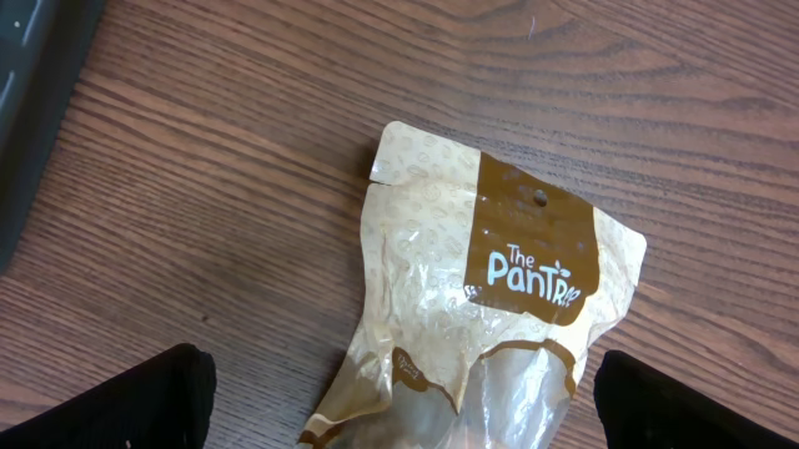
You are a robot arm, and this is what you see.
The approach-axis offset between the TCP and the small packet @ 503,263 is 66 mm.
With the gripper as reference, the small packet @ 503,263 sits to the right.
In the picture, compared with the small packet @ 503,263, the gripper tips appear lower.
